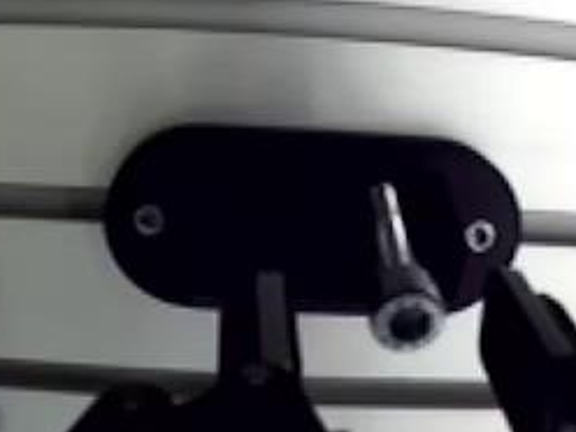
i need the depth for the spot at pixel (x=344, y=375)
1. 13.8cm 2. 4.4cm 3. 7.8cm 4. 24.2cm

4.

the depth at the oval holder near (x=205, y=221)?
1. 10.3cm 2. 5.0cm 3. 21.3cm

3.

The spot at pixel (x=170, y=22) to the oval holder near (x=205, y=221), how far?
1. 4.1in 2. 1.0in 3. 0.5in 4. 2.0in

4.

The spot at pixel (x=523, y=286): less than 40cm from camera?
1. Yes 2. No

1.

